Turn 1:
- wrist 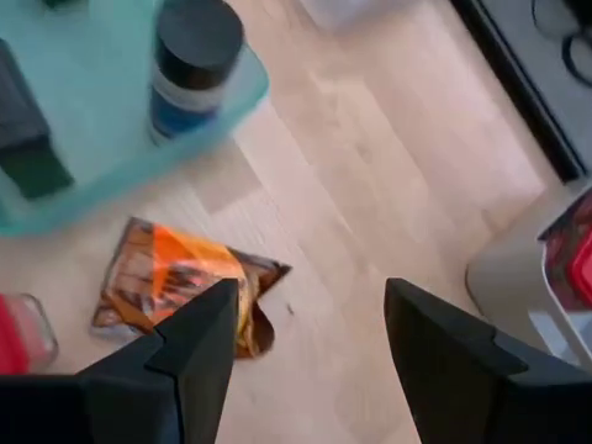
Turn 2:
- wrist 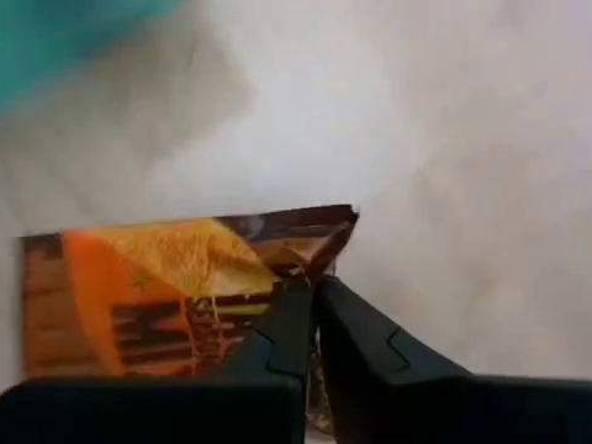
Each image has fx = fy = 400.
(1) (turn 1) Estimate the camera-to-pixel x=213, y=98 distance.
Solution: 21.9 cm.
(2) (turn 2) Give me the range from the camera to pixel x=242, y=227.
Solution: 11.3 cm.
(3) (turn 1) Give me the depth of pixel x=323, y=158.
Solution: 33.7 cm.
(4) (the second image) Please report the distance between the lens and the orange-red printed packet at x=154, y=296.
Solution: 11.6 cm.
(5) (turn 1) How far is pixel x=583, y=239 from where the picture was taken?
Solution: 31.5 cm.
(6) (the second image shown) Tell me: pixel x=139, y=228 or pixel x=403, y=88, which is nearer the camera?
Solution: Pixel x=139, y=228.
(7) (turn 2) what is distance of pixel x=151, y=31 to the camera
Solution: 14.1 cm.
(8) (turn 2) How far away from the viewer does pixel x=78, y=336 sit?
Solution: 12.2 cm.
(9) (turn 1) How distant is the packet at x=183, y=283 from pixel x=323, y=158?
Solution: 15.5 cm.
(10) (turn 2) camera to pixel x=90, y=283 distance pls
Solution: 12.2 cm.
